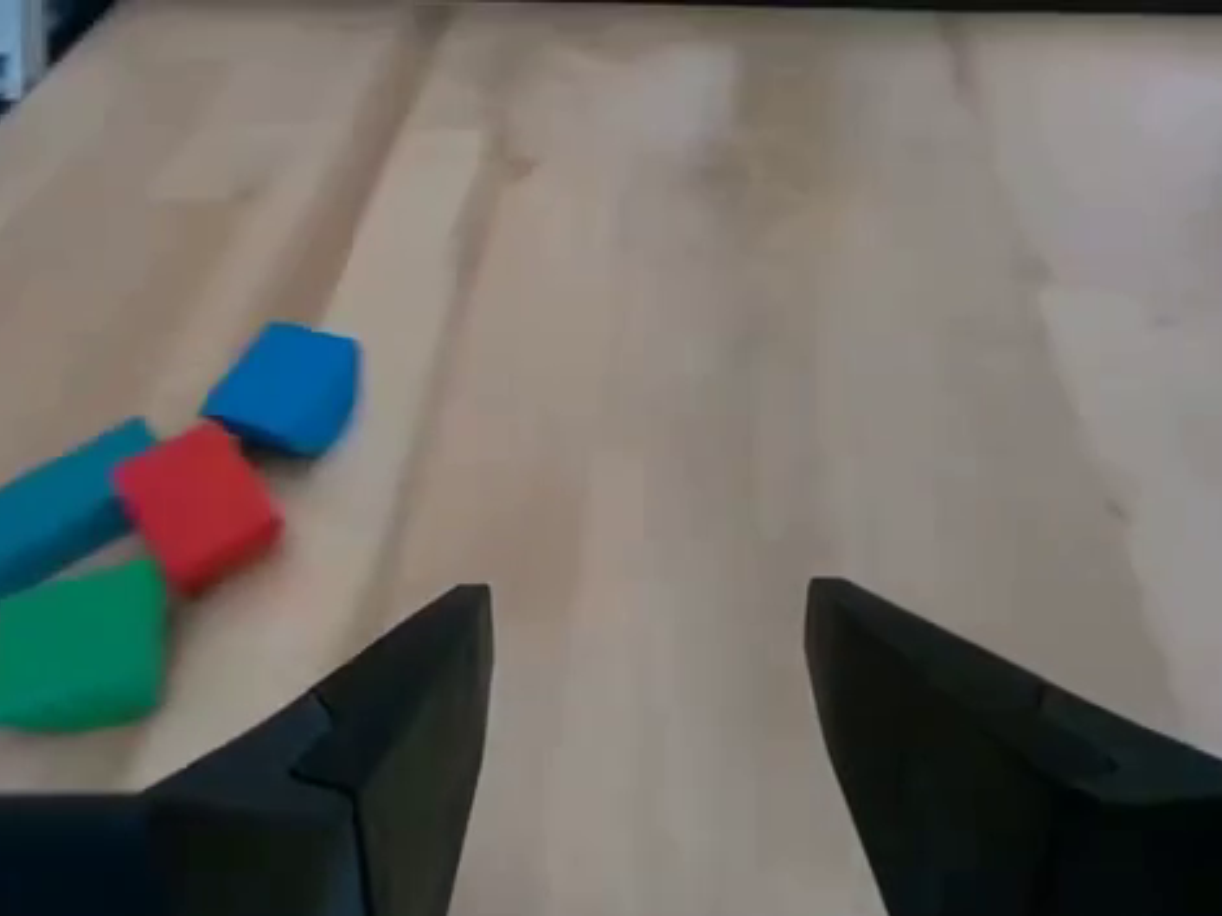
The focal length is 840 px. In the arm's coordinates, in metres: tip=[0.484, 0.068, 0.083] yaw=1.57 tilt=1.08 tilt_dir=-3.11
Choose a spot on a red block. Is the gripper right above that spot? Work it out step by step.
Red block: pixel (198, 507)
Going straight down, the gripper lands at: (637, 841)
Error right in the image ≈ -0.106 m
Error up in the image ≈ 0.072 m
Image right, in the arm's axes = (cos(yaw), sin(yaw)) = (cos(1.57), sin(1.57)) = (0.001, 1.000)
Image up, in the arm's axes = (-sin(yaw), cos(yaw)) = (-1.000, 0.001)
Move = error right × image right + error up × image up = -0.106 × (0.001, 1.000) + 0.072 × (-1.000, 0.001) = (-0.072, -0.106) m
Target = tip + move = (0.484, 0.068) + (-0.072, -0.106) = (0.412, -0.038) m
Length of the move = √((-0.072)² + (-0.106)²) = 0.128 m
Lined up (within 0.02 m)? 0.128 ≥ 0.02, so no
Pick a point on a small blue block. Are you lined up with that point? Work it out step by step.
Small blue block: pixel (286, 385)
Going straight down, the gripper lands at: (637, 841)
Error right in the image ≈ -0.091 m
Error up in the image ≈ 0.113 m
Image right, in the arm's axes = (cos(yaw), sin(yaw)) = (cos(1.57), sin(1.57)) = (0.001, 1.000)
Image up, in the arm's axes = (-sin(yaw), cos(yaw)) = (-1.000, 0.001)
Move = error right × image right + error up × image up = -0.091 × (0.001, 1.000) + 0.113 × (-1.000, 0.001) = (-0.113, -0.091) m
Target = tip + move = (0.484, 0.068) + (-0.113, -0.091) = (0.371, -0.023) m
Length of the move = √((-0.113)² + (-0.091)²) = 0.145 m
Lined up (within 0.02 m)? 0.145 ≥ 0.02, so no
